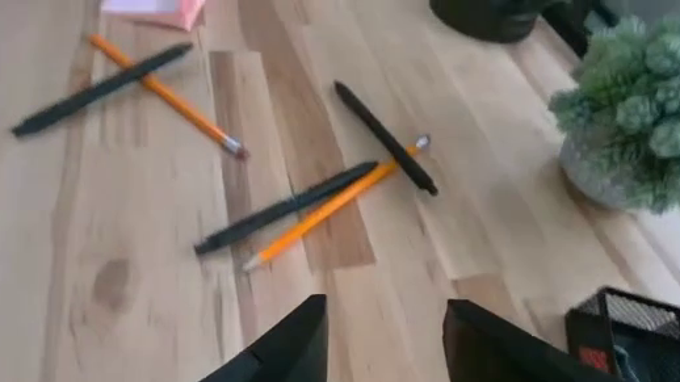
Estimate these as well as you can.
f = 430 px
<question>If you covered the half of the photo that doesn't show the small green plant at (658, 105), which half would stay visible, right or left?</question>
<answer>right</answer>
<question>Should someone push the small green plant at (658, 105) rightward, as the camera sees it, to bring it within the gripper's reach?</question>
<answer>no</answer>
